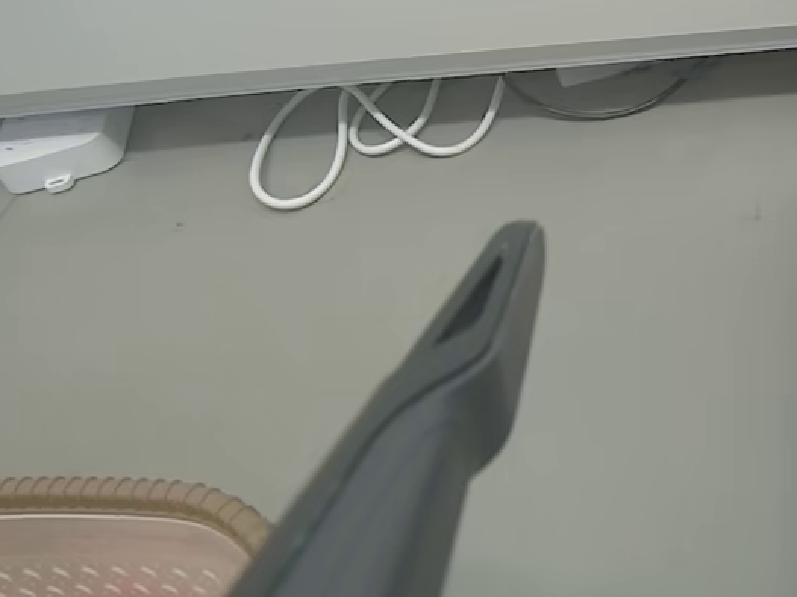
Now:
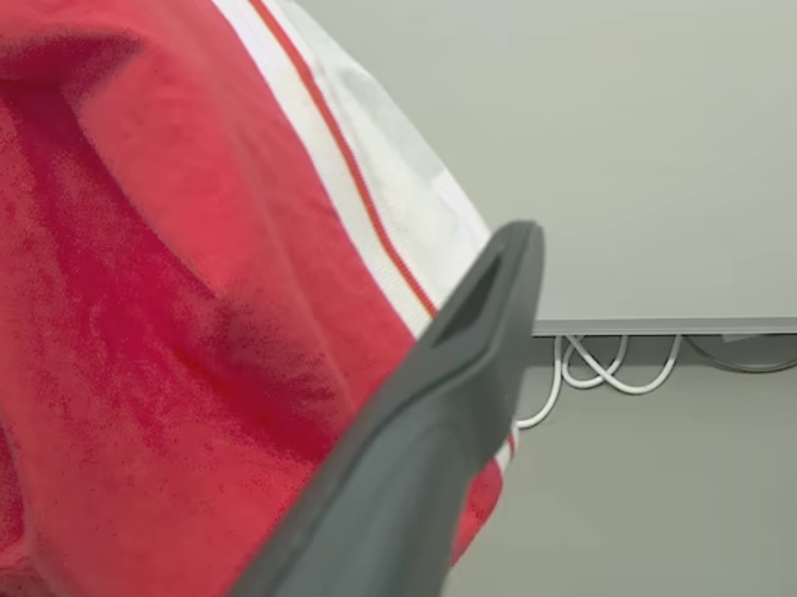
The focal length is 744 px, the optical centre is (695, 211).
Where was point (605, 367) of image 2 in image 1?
[404, 126]
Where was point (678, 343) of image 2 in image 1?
[499, 87]
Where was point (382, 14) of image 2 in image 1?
out of view
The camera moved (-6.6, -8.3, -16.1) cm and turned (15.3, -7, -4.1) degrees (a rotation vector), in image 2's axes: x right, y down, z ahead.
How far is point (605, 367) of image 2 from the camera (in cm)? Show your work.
Same point in image 1: (404, 126)
Lens distortion: small
With the camera's turn undone = (404, 126) rotated by (-15.3, 7, 4.1) degrees = (504, 309)
Shift in x = 504 - 605 = -101 px
Pixels from centre = 504 - 695 = -191 px
Depth = (focal length * move right - pixels from centre * move ahead) / shift = (744 * (-6.6) - (-191) * (-16.1)) / (-101) = (-4910.4 - 3075.1) / (-101) = -7985.5 / (-101) = 79.1 cm
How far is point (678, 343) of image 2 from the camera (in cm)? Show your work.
Same point in image 1: (499, 87)
Lens distortion: small
With the camera's turn undone = (499, 87) rotated by (-15.3, 7, 4.1) degrees = (598, 278)
Shift in x = 598 - 678 = -80 px
Pixels from centre = 598 - 695 = -97 px
Depth = (focal length * move right - pixels from centre * move ahead) / shift = (744 * (-6.6) - (-97) * (-16.1)) / (-80) = (-4910.4 - 1561.7) / (-80) = -6472.1 / (-80) = 80.9 cm
